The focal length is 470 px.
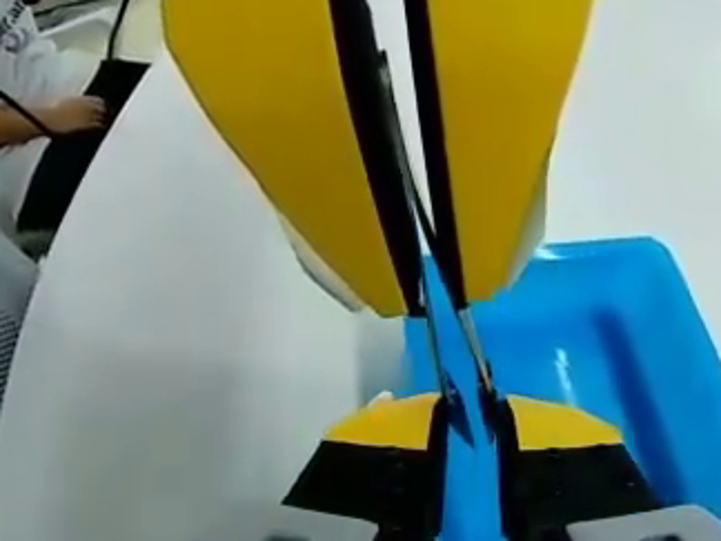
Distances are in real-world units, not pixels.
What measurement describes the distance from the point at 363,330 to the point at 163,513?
0.445ft

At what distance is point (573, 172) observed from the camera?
0.288 metres

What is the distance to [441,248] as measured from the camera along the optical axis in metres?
0.061

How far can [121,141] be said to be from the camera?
33.5 cm

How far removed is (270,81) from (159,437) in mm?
203

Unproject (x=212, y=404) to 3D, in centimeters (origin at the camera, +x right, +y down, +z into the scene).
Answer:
(-7.2, 6.4, 21.2)

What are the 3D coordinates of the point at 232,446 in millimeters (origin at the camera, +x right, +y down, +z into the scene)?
(-61, 80, 200)

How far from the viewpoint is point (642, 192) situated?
0.272 meters

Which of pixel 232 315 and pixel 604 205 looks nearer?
pixel 232 315

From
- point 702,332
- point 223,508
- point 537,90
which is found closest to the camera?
point 537,90

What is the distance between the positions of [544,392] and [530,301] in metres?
0.044

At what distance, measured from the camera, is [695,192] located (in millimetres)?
268

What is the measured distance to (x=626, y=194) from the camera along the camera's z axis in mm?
272

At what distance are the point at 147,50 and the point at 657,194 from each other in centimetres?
235.5

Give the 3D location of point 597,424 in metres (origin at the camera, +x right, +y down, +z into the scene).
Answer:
(0.047, 0.034, 0.086)

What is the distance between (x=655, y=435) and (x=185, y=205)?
0.292 meters

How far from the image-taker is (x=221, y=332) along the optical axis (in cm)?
23.5

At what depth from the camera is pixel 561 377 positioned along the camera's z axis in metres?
0.204

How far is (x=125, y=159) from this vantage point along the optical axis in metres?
0.322

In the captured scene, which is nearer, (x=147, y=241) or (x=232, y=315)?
(x=232, y=315)

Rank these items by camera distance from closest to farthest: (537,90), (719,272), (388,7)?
(537,90) → (719,272) → (388,7)

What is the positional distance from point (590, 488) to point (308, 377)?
163mm
